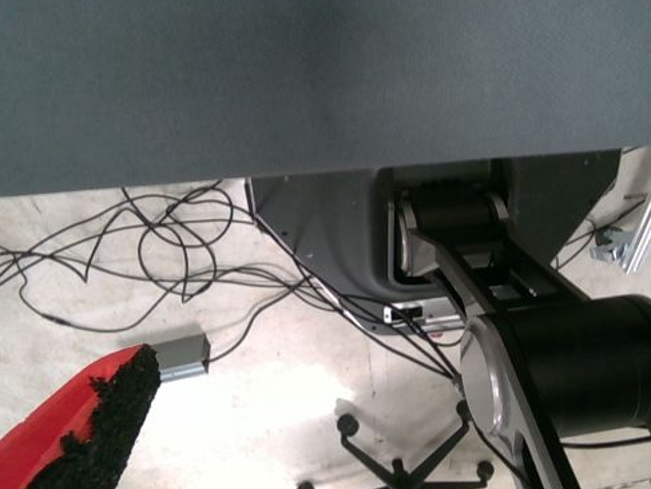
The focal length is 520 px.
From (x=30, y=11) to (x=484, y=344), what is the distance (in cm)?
41.6

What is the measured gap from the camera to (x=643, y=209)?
109.4cm

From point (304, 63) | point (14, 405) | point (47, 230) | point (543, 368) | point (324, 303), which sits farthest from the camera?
point (14, 405)

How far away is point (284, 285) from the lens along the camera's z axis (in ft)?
4.175

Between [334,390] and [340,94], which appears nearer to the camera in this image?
[340,94]

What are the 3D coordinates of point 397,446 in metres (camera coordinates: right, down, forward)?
(0.242, 0.677, 1.712)

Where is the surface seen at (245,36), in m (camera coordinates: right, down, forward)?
(-0.018, -0.048, 0.123)

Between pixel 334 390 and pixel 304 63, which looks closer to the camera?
pixel 304 63

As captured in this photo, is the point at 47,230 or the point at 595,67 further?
the point at 47,230

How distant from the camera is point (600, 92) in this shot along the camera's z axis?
5.45 inches

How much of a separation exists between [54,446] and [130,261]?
1.196 metres

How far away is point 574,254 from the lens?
1290mm

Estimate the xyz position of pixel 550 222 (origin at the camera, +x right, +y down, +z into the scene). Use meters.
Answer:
(0.383, -0.037, 0.857)

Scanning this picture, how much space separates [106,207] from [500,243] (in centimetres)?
80.1

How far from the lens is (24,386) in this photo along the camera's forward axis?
1397 millimetres

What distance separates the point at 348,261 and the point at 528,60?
746mm

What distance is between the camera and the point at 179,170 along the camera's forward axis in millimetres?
141

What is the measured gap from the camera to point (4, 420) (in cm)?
146.0

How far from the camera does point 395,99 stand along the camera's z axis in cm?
13.4

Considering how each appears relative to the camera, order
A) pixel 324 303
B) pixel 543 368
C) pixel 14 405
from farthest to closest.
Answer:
pixel 14 405 → pixel 324 303 → pixel 543 368

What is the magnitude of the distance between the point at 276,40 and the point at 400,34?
0.030m

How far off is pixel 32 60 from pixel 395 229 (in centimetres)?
72.6

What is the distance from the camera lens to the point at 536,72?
0.439 feet
